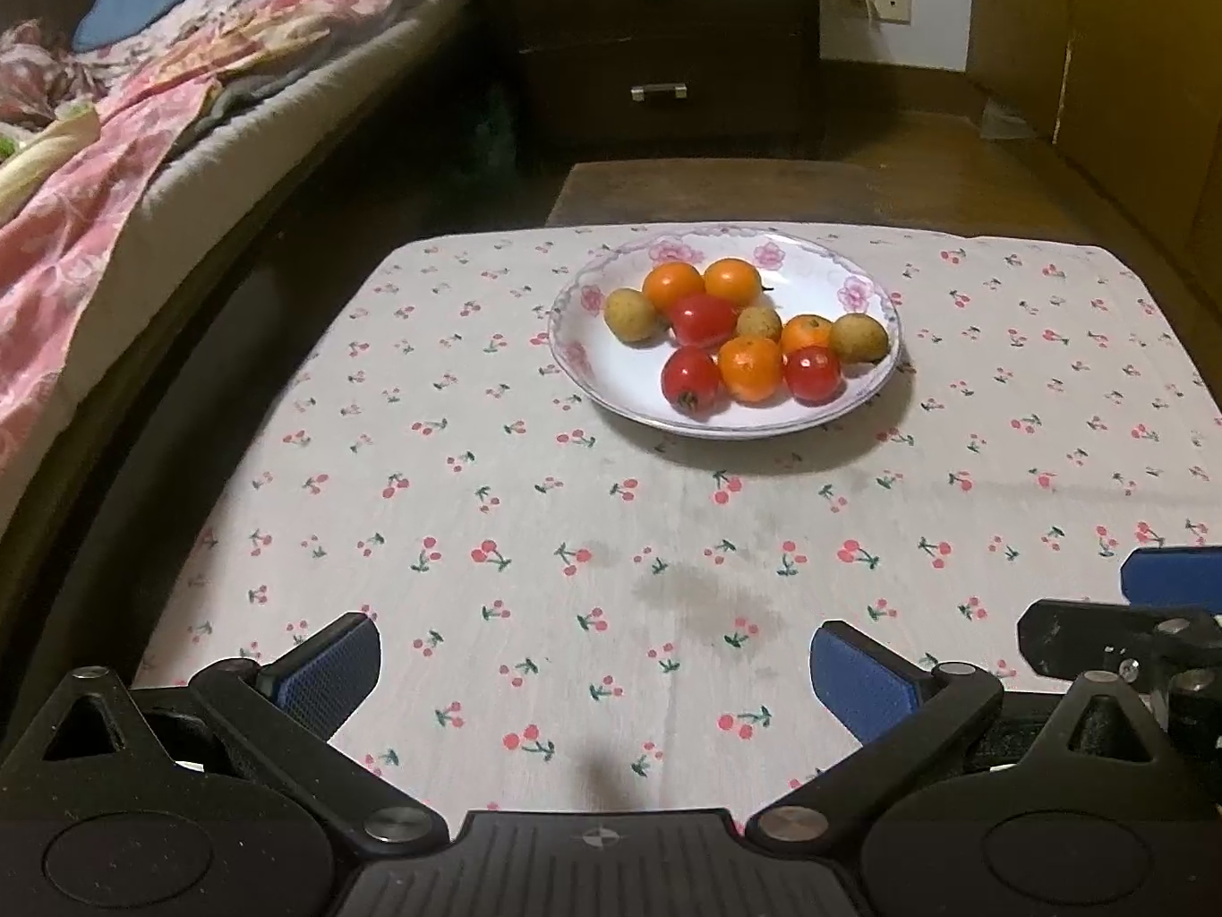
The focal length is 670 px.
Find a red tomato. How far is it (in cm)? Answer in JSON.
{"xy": [688, 375], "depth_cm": 31.4}
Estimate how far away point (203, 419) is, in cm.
35.5
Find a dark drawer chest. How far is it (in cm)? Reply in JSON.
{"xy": [669, 28], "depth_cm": 90.9}
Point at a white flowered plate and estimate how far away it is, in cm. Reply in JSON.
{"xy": [807, 278], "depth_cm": 37.9}
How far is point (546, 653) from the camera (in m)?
0.26
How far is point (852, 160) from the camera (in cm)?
110.3
